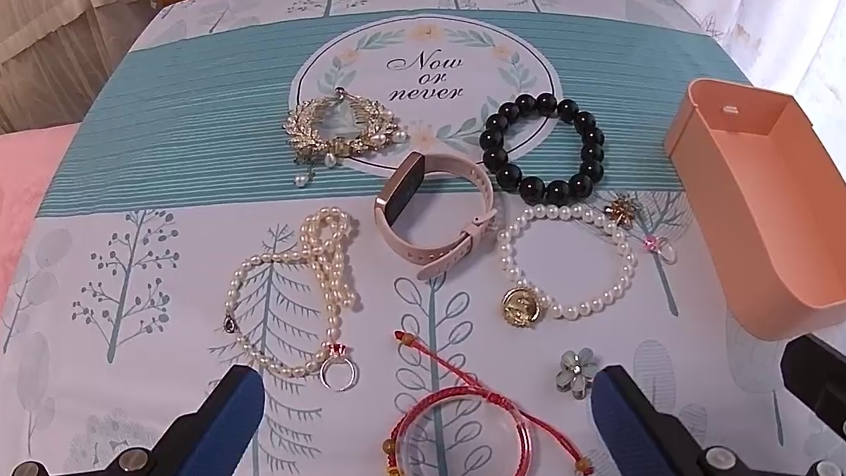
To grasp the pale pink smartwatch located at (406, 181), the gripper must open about 6 cm.
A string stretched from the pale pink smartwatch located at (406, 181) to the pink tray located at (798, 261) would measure 27 cm.
